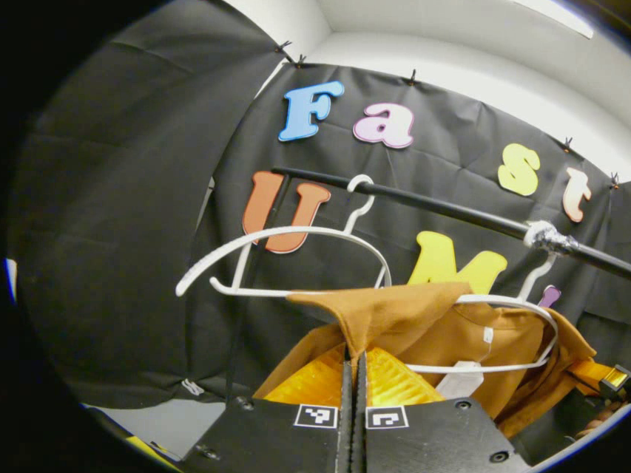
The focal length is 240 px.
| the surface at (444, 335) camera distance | 0.166 m |
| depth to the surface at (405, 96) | 0.726 m |
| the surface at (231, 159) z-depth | 0.816 m |
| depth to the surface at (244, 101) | 0.767 m |
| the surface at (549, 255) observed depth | 0.141 m |
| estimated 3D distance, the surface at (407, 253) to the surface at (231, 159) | 0.726 m |
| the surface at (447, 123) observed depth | 0.670 m |
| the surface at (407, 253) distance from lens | 0.694 m |
